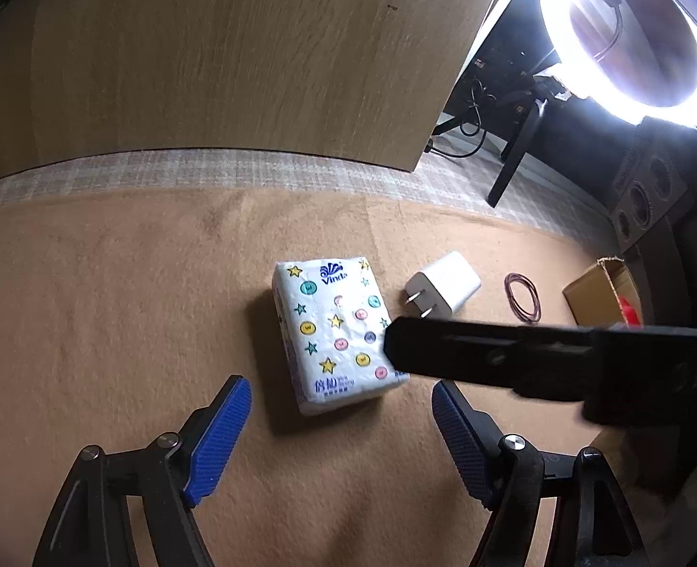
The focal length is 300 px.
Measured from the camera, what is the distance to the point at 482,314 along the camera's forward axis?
217 millimetres

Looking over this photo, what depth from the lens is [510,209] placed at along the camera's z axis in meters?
0.346

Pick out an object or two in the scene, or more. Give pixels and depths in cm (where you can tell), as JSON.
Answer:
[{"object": "white charger plug", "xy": [444, 289], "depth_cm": 18.2}, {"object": "white tissue pack", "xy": [335, 333], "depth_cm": 13.5}, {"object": "wooden board", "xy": [224, 67], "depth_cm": 16.4}, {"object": "cardboard box", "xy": [601, 292]}, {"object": "ring light", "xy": [630, 43]}]

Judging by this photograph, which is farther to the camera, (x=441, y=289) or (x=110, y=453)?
(x=441, y=289)

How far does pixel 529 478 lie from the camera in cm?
5.1

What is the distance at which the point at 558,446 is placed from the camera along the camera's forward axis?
7.01 inches

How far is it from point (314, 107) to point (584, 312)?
35.2 centimetres

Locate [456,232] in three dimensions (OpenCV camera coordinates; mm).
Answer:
(100, -47, 259)

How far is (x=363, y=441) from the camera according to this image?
13.9 centimetres

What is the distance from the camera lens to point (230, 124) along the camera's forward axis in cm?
20.3

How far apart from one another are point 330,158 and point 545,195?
44.0 centimetres

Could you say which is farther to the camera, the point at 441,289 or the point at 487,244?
the point at 487,244

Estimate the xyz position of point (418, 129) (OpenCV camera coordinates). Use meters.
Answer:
(0.067, -0.147, 0.252)

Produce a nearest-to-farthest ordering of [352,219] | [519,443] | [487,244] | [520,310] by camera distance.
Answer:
[519,443] → [352,219] → [520,310] → [487,244]

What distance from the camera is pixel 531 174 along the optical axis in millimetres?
479

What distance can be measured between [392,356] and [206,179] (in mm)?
186

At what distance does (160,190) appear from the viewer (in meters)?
0.174

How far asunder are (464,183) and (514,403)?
25.4 centimetres
